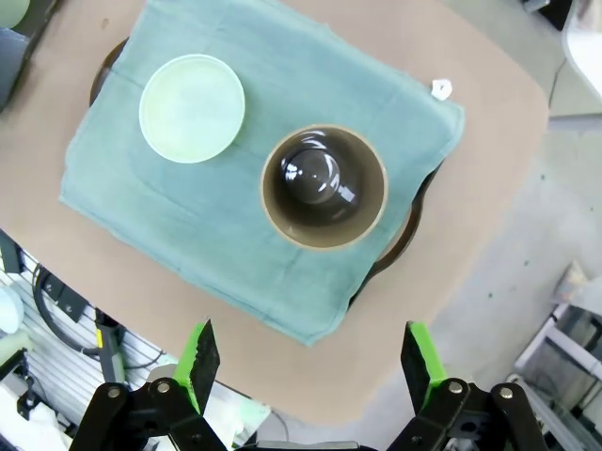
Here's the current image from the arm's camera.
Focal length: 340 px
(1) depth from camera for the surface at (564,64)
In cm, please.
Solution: The surface at (564,64) sits about 118.7 cm away.
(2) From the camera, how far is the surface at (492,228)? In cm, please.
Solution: Estimated at 40.2 cm.
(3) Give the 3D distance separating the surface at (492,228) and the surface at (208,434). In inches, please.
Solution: It's about 16.9 in.
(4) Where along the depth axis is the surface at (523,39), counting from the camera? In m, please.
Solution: Close to 1.172 m.
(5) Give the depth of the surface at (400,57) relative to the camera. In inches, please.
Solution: 13.9 in from the camera.
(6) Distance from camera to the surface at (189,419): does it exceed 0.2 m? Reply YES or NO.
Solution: NO
